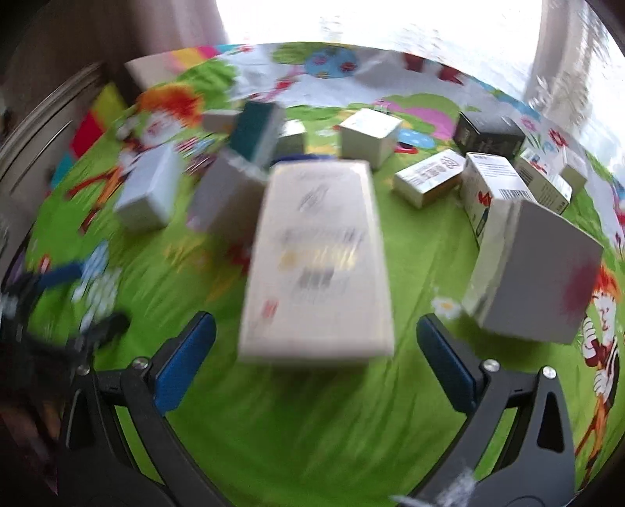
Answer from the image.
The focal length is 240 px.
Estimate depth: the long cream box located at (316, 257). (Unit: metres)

0.092 m

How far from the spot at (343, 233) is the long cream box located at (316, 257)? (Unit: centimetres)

1.5 cm

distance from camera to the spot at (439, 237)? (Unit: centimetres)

15.2 cm

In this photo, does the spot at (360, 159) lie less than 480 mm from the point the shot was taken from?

yes

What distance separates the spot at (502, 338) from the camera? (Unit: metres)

0.105 m

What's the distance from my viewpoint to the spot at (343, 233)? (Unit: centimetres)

9.7 cm

